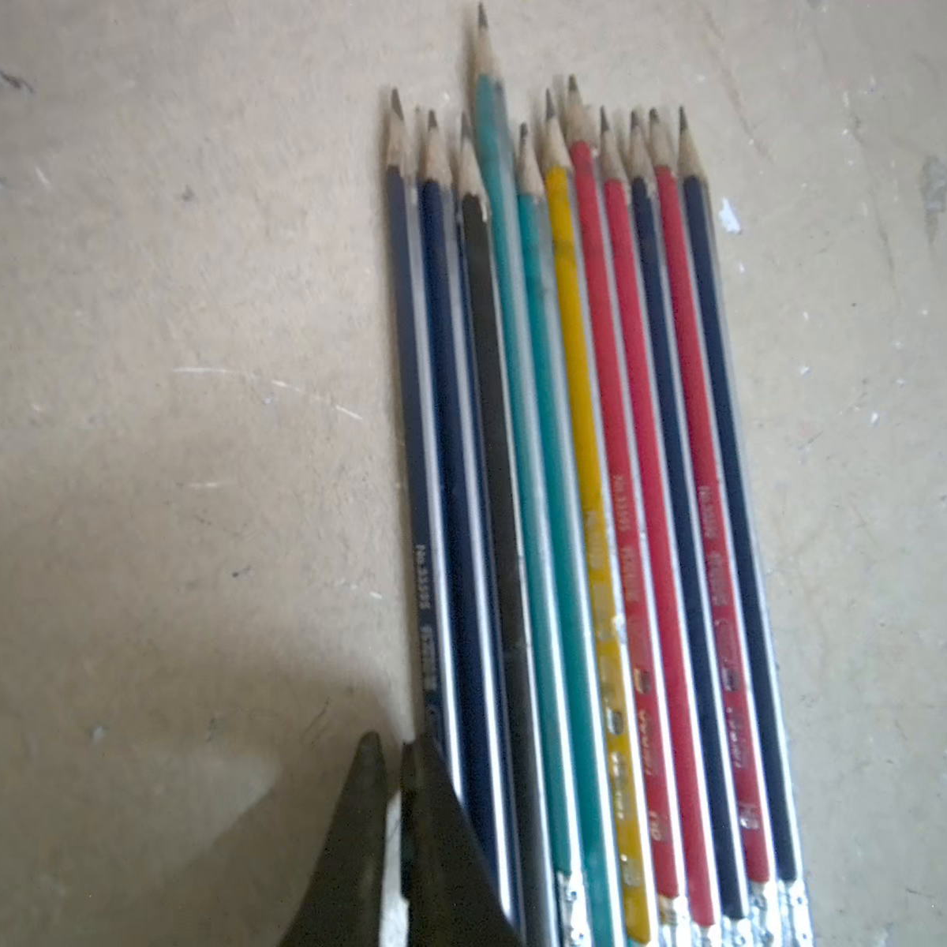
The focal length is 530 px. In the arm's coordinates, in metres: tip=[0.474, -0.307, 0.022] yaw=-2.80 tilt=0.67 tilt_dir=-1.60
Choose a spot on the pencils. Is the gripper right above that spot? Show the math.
Pencils: at (596, 532)
Where the gripper would land: (389, 758)
Gap right in the picture: about 0.044 m
Gap up in the picture: about 0.040 m
Picture right, in the arm's axes = (cos(yaw), sin(yaw)) = (cos(-2.80), sin(-2.80)) = (-0.942, -0.335)
Picture up, in the arm's axes = (-sin(yaw), cos(yaw)) = (0.335, -0.942)
Move = gap right * picture right + gap up * picture up = 0.044 * (-0.942, -0.335) + 0.040 * (0.335, -0.942) = (-0.028, -0.052) m
Goal = tip + move = (0.474, -0.307) + (-0.028, -0.052) = (0.446, -0.359) m
Distance to move = sqrt((-0.028)^2 + (-0.052)^2) = 0.059 m
Lined up (within 0.02 m)? 0.059 >= 0.02, so no
